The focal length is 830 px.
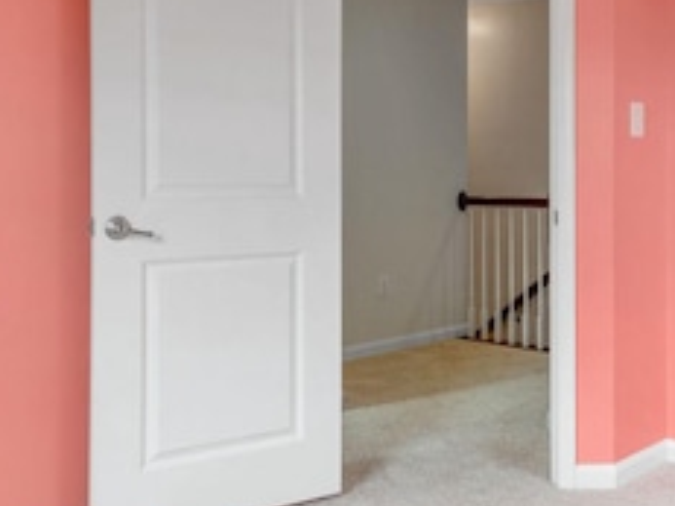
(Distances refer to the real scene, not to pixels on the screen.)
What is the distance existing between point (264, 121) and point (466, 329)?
10.9 ft

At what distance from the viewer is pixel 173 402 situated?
264 cm

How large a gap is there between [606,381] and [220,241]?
1346 millimetres

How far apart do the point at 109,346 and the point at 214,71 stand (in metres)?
0.84

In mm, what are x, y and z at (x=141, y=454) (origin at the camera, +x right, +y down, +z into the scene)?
(-522, 565, 2617)

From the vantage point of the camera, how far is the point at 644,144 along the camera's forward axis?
281 centimetres

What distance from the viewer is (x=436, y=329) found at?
552 centimetres

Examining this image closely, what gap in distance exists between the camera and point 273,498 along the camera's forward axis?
278 centimetres

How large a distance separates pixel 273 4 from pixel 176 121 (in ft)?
1.57

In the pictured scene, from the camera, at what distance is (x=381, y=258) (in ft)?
17.1

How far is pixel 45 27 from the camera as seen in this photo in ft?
8.20

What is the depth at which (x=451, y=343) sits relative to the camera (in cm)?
542

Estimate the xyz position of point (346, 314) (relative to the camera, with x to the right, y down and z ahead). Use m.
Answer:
(0.09, 0.35, 5.04)

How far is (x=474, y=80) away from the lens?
6783mm

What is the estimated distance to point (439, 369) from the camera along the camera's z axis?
15.4ft

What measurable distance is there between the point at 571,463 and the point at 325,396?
0.86 meters

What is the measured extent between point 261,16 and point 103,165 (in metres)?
0.65

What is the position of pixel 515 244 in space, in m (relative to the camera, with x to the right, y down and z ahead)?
(1.22, -0.06, 5.51)
